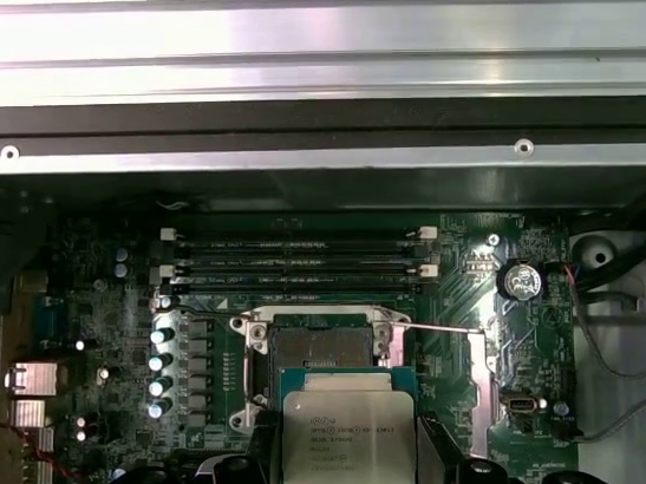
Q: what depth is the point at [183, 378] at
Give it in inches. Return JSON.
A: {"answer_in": 10.4}
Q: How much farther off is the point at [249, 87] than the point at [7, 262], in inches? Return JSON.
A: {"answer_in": 3.7}
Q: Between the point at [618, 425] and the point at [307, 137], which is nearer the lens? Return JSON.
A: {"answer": "point at [307, 137]"}
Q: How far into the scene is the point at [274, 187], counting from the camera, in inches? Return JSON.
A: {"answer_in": 8.6}
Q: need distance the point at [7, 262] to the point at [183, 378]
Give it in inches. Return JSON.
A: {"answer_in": 4.3}
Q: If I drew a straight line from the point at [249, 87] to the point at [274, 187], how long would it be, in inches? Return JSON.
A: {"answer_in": 4.6}
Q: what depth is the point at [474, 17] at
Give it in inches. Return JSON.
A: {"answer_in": 11.9}
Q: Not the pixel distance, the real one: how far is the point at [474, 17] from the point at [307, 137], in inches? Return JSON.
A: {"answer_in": 9.4}
